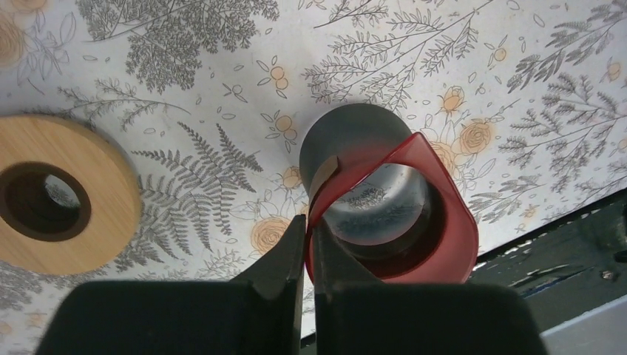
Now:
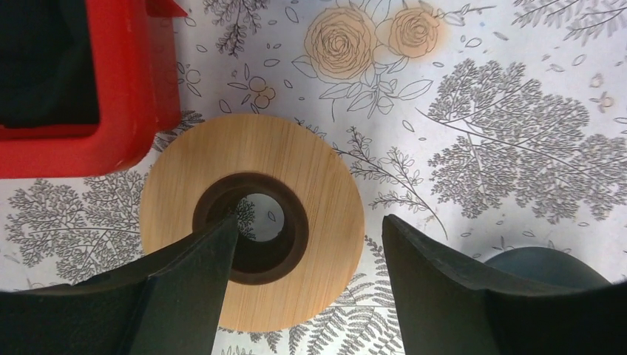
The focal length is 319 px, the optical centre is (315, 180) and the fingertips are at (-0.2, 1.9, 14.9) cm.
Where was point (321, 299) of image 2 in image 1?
[125, 212]
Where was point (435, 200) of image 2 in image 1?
[157, 93]
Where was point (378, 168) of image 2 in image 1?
[101, 102]
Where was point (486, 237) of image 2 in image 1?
[213, 92]
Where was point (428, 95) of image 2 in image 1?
[79, 25]
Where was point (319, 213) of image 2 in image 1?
[68, 163]
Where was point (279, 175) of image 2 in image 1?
[21, 158]
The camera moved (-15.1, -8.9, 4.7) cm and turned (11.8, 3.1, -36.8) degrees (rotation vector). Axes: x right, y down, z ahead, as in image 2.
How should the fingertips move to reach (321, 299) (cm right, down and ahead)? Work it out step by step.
Match in image 1: (125, 212)
Lens distortion: small
Corrected for the turn = (125, 212) rotated by (-11.8, -3.1, 36.8) degrees = (100, 145)
Shift in x = 100 − 321 = -221 px
Pixels from centre = 100 − 315 = -215 px
Depth = (focal length × move right − pixels from centre × move ahead) / shift = (319 × (-15.1) − (-215) × 4.7) / (-221) = (-4816.9 − (-1010.5)) / (-221) = -3806.4 / (-221) = 17.2 cm
Right of the camera = (x − centre x) × depth / focal length = (321 − 315) × 17.2 / 319 = 0.3 cm
Down from the camera = (y − centre y) × depth / focal length = (299 − 180) × 17.2 / 319 = 6.4 cm
Offset = (right, down, depth) − fingertips = (0.3, 6.4, 17.2) − (-0.2, 1.9, 14.9) = (0.5, 4.5, 2.3) cm
Between the fingers? no
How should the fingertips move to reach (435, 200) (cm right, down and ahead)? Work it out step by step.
Match in image 1: (157, 93)
Lens distortion: small
Corrected for the turn = (157, 93) rotated by (-11.8, -3.1, 36.8) degrees = (208, 77)
Shift in x = 208 − 435 = -227 px
Pixels from centre = 208 − 315 = -107 px
Depth = (focal length × move right − pixels from centre × move ahead) / shift = (319 × (-15.1) − (-107) × 4.7) / (-227) = (-4816.9 − (-502.9)) / (-227) = -4314 / (-227) = 19.0 cm
Right of the camera = (x − centre x) × depth / focal length = (435 − 315) × 19.0 / 319 = 7.1 cm
Down from the camera = (y − centre y) × depth / focal length = (200 − 180) × 19.0 / 319 = 1.2 cm
Offset = (right, down, depth) − fingertips = (7.1, 1.2, 19.0) − (-0.2, 1.9, 14.9) = (7.3, -0.7, 4.1) cm
Between the fingers? no
